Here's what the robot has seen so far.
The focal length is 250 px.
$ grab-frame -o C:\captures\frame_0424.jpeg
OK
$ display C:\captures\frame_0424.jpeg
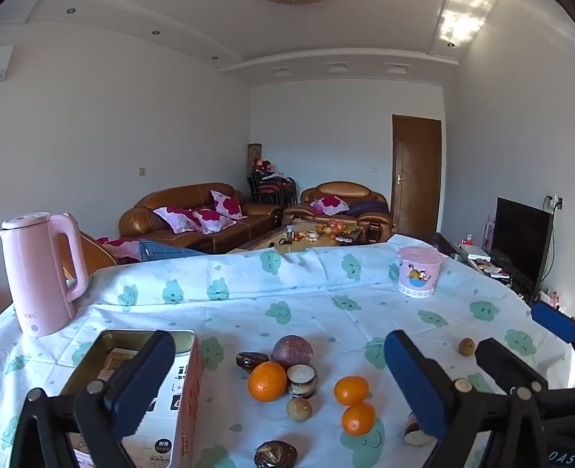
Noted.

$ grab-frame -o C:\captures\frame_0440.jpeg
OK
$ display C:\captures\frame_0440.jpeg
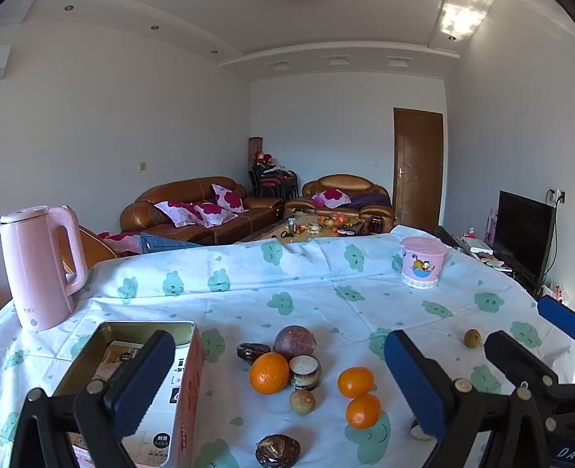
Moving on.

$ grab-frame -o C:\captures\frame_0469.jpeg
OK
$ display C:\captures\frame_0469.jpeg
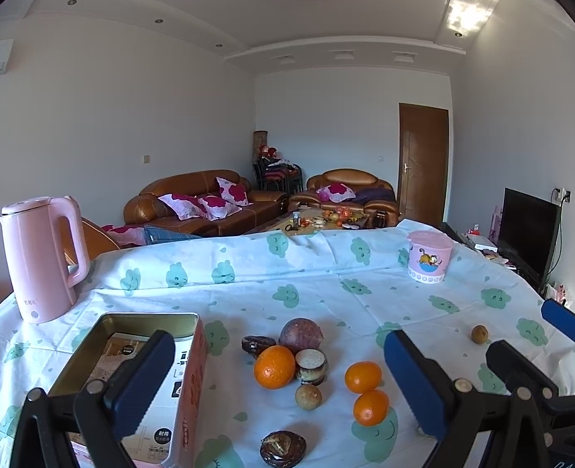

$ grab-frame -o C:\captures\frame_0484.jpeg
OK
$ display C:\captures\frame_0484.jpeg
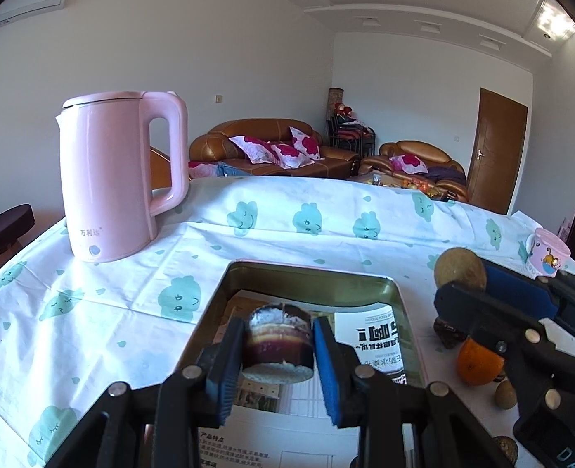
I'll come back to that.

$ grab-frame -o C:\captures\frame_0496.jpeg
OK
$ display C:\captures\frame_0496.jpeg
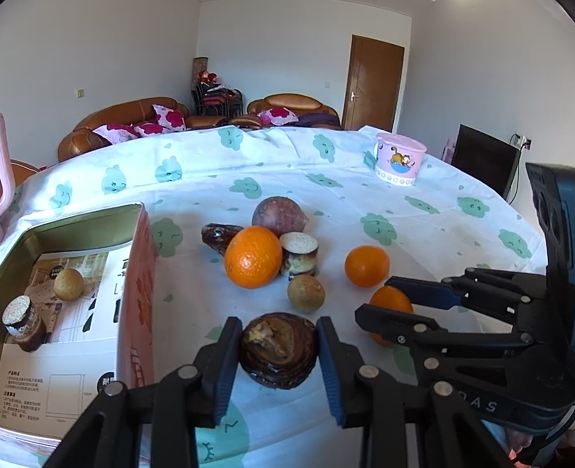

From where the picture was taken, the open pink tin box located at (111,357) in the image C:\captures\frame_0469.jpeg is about 0.24 m away.
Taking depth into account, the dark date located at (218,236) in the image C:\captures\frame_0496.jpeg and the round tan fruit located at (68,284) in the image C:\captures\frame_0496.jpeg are 0.14 m apart.
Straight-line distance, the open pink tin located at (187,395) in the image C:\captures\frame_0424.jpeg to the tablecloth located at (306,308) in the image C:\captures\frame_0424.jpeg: 0.28 m.
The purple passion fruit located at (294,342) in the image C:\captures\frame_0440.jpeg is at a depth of 0.27 m.
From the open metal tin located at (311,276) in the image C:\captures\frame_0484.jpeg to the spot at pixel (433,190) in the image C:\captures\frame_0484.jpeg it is 2.26 m.
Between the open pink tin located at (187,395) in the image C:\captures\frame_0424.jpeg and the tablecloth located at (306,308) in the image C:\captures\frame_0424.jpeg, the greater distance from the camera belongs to the tablecloth.
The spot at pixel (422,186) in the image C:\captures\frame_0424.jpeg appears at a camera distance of 3.86 m.
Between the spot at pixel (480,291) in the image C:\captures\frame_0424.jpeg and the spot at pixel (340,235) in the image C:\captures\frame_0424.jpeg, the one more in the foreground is the spot at pixel (480,291) in the image C:\captures\frame_0424.jpeg.
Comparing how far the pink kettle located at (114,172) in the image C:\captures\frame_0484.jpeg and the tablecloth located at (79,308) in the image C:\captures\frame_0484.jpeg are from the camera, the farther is the pink kettle.
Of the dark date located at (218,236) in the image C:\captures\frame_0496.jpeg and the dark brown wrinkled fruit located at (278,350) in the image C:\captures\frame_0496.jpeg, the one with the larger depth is the dark date.
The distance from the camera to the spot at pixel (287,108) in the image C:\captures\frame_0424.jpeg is 4.29 m.
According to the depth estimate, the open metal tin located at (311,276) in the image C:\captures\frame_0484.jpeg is 0.22 m from the camera.
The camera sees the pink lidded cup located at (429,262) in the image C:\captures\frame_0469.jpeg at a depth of 0.44 m.
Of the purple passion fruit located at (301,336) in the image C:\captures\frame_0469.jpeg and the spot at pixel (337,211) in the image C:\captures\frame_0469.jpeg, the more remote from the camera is the spot at pixel (337,211) in the image C:\captures\frame_0469.jpeg.
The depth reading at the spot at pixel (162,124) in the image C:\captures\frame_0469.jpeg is 2.55 m.
